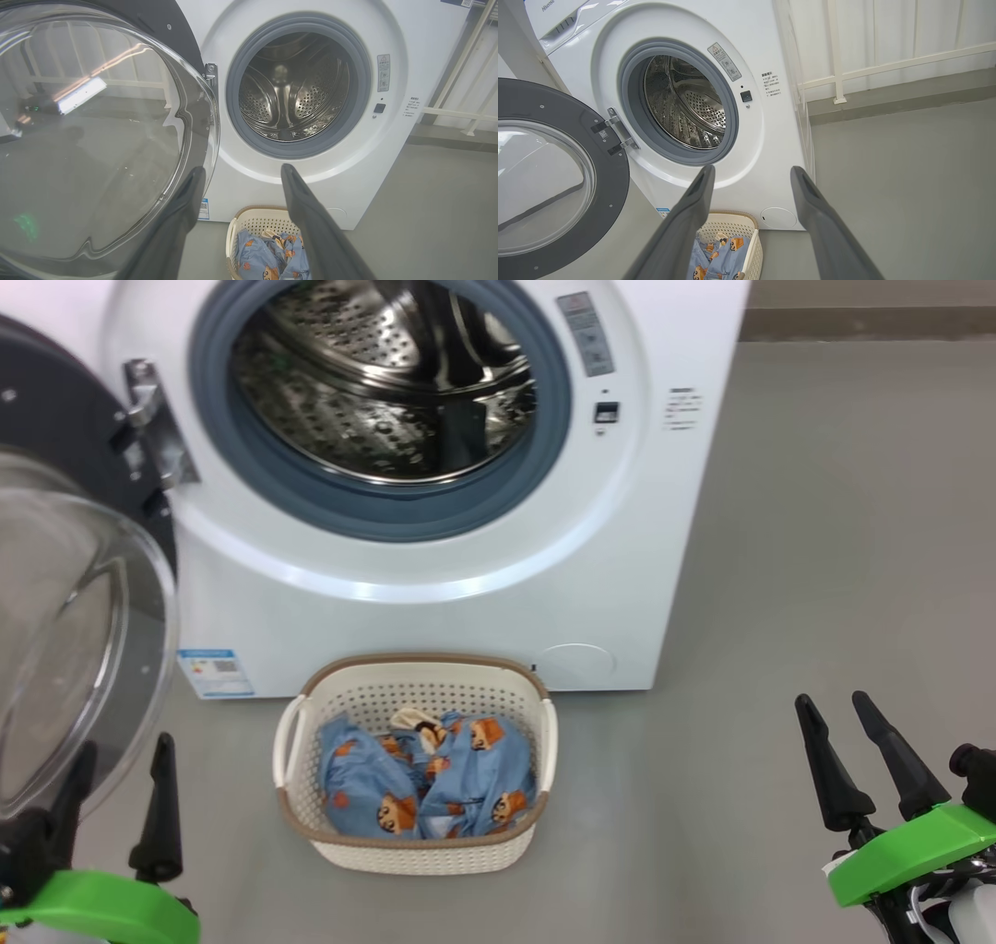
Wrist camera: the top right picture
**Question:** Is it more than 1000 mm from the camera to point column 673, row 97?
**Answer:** no

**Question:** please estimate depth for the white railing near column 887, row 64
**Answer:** 992 mm

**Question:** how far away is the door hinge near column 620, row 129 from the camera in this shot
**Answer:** 541 mm

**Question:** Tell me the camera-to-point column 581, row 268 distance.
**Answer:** 715 mm

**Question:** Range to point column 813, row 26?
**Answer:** 994 mm

